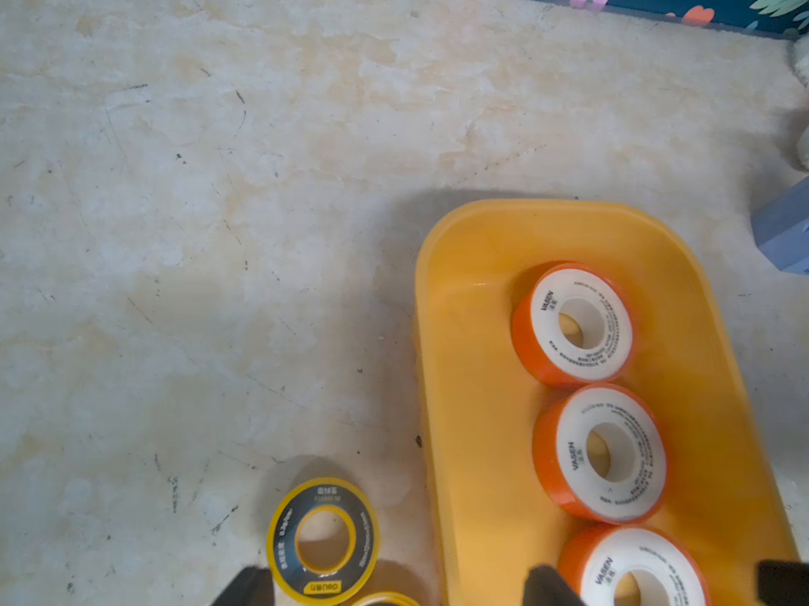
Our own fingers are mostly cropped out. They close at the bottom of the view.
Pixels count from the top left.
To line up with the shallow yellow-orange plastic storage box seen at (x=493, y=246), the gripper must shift right.
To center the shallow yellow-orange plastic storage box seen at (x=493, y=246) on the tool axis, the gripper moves 49 mm right and 29 mm up.
